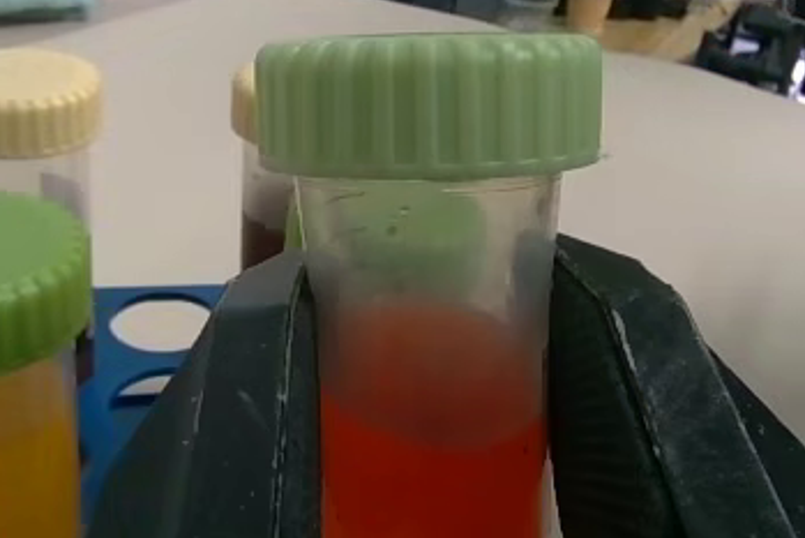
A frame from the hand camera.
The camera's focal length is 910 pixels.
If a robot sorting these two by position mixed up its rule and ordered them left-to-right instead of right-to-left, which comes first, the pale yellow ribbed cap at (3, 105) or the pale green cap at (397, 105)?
The pale yellow ribbed cap
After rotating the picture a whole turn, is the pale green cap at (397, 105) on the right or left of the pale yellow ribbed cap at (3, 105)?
Right
